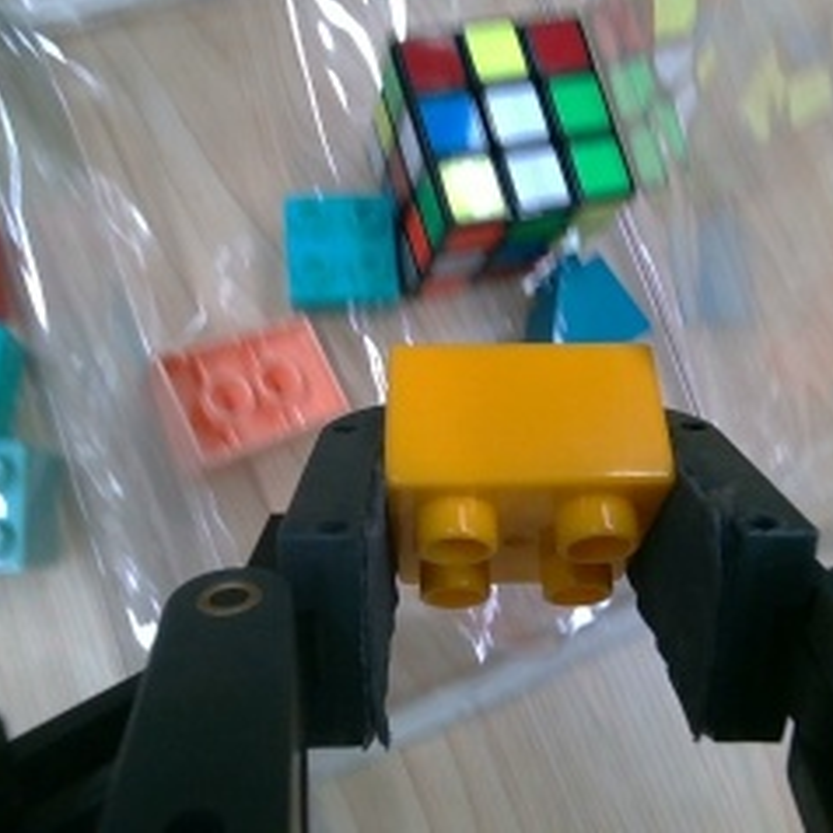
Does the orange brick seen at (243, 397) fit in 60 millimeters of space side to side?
Yes
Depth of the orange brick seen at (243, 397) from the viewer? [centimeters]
It's about 20.5 centimeters away.
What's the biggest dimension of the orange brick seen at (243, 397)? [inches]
Probably 1.8 inches.
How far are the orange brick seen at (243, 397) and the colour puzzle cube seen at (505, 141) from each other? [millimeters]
~97 millimeters
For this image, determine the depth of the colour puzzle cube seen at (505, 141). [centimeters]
The camera is 19.8 centimeters from the colour puzzle cube seen at (505, 141).
